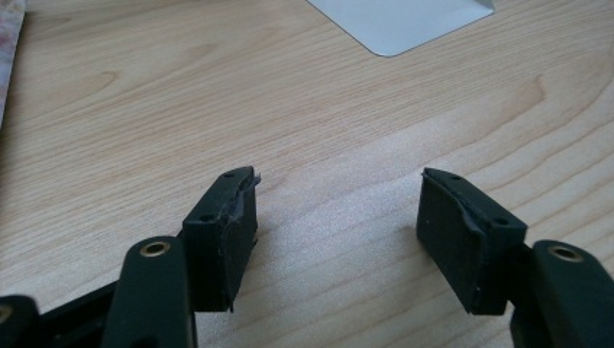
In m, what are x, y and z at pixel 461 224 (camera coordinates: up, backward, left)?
(-0.012, -0.073, -0.036)

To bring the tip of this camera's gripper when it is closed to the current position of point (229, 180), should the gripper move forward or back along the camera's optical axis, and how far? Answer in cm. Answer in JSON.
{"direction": "back", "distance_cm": 2.9}

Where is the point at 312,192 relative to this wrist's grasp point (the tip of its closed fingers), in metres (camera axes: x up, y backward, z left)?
(0.001, -0.002, 0.008)

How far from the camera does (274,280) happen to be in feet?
0.320

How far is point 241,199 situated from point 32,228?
8.3 cm

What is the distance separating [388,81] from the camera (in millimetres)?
150

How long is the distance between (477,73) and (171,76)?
0.149 m

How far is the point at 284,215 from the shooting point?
11.0 centimetres

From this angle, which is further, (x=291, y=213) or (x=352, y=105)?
(x=352, y=105)

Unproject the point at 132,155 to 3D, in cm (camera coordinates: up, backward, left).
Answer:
(0.7, -12.5, 7.0)

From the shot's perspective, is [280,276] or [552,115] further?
[552,115]

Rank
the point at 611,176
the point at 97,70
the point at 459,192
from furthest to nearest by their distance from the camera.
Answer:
the point at 97,70 → the point at 611,176 → the point at 459,192

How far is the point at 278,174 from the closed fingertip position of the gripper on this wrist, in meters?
0.023

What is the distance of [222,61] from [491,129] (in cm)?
12.9

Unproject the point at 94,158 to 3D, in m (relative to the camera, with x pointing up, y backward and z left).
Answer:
(0.006, -0.124, 0.084)

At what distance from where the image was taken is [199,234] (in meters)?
0.066

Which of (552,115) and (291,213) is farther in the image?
(552,115)

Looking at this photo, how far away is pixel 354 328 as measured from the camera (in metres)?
0.090

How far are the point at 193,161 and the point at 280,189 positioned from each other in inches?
1.45

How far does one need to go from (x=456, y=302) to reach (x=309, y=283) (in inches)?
1.76

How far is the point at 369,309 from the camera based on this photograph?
0.304 feet

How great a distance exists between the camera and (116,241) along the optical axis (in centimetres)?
10.5

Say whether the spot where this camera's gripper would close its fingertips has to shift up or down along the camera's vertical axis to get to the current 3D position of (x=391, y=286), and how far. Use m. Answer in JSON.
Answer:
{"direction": "down", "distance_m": 0.027}

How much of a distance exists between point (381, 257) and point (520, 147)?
78 millimetres

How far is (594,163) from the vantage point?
12.3 centimetres

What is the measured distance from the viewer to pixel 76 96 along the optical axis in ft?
0.471

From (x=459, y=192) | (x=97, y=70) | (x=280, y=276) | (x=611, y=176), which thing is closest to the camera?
(x=459, y=192)
